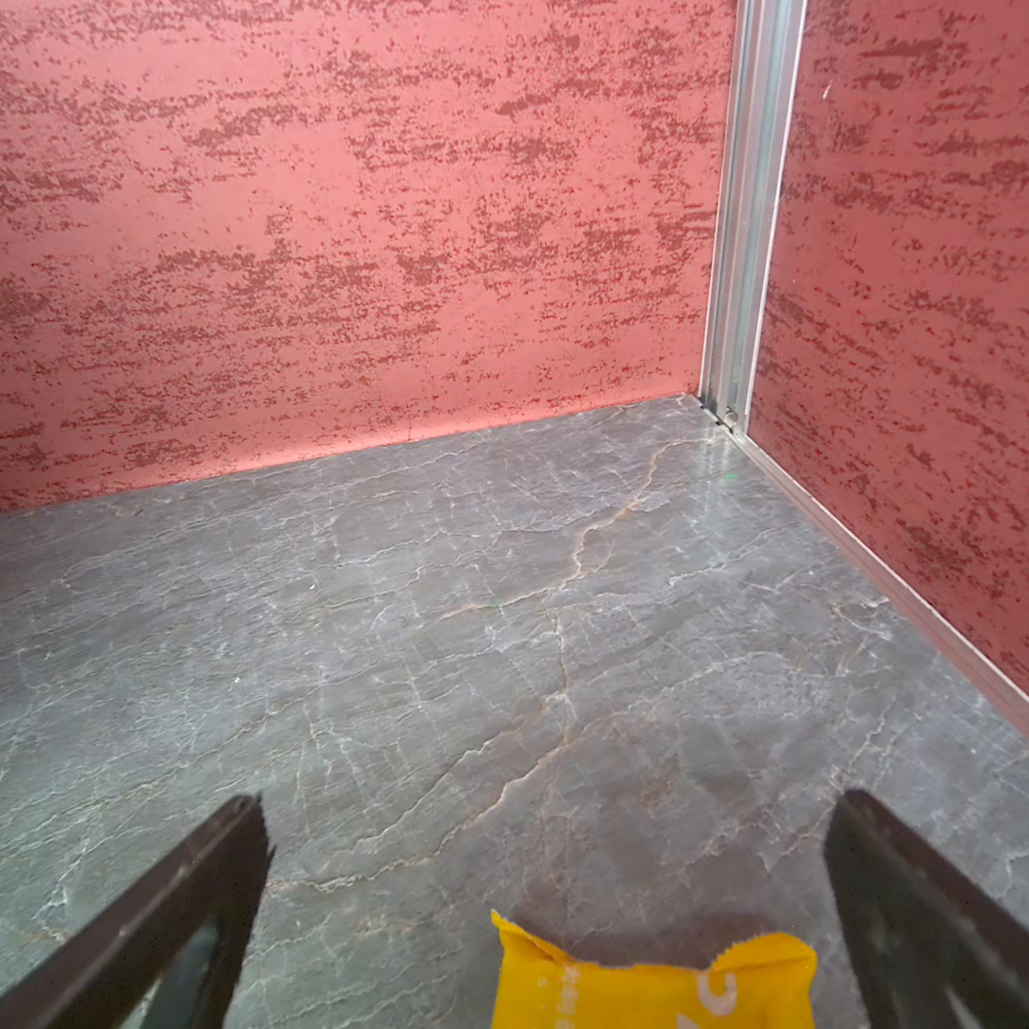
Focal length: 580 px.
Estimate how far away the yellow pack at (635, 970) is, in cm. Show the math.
Physical size: about 8.6 cm
Endpoints: (501, 970), (815, 970)
Size in pixels = 815 - 501 = 314 px
Distance = focal length * physical size / size in pixels = 580 * 8.6 / 314 = 15.9 cm
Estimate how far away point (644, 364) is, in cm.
50.1
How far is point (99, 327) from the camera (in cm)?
38.8
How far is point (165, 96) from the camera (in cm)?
33.7
